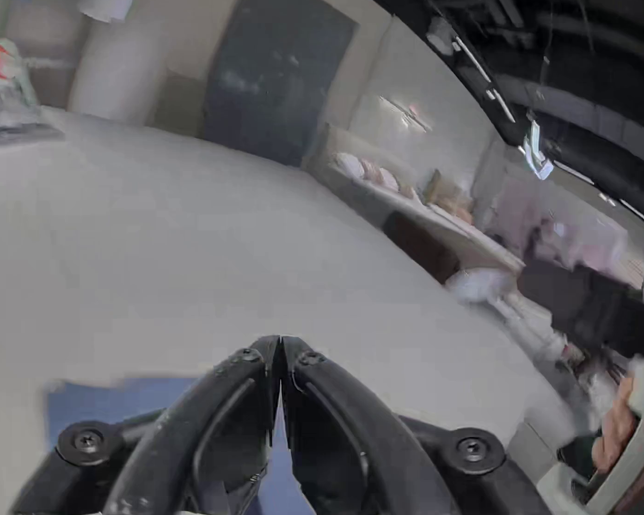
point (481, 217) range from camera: 6.00 m.
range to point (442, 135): 3.92 m.
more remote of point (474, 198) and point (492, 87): Point (474, 198).
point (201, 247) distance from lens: 0.39 m.
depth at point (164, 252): 0.33 m.
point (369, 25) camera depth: 2.39 m.
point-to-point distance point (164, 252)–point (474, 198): 6.47 m.
